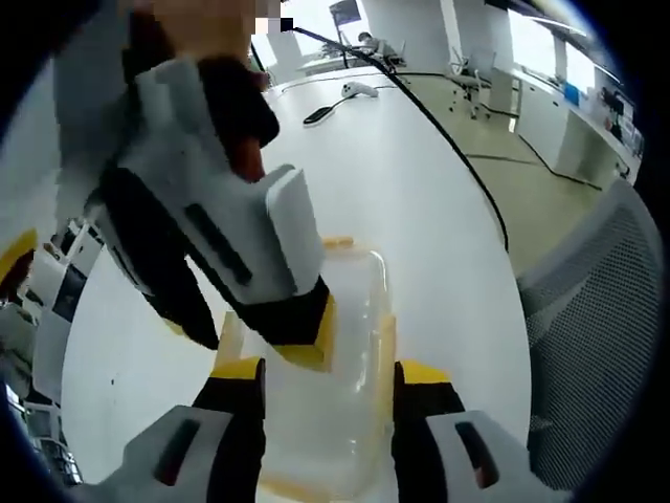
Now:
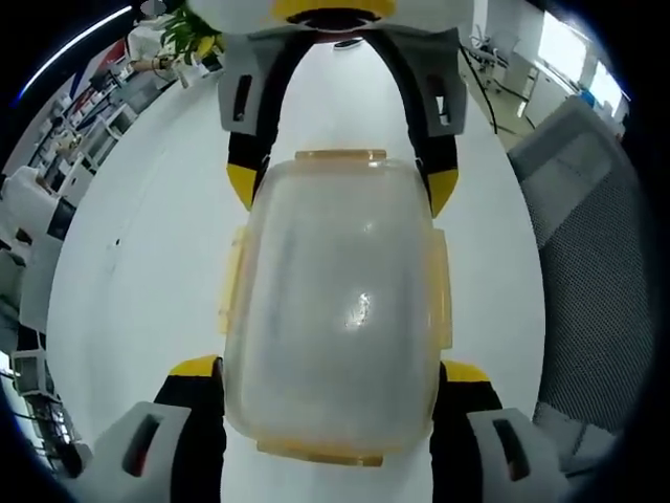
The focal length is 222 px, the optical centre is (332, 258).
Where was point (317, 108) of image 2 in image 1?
hidden
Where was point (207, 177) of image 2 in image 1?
[171, 351]
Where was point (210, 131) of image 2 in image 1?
hidden
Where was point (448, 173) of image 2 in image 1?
moved
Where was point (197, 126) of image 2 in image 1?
hidden
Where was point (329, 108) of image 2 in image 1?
hidden
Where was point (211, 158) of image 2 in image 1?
hidden
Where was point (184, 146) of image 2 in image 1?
hidden
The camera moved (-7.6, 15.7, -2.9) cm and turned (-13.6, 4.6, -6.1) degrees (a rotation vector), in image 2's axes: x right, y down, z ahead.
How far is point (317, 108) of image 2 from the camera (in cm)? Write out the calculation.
Same point in image 1: hidden, so can't triangulate
Depth by eye ≈ 28.3 cm
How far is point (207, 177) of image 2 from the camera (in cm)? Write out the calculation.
Same point in image 1: (171, 351)
Lens distortion: too large to triangulate
Depth by eye ≈ 25.3 cm
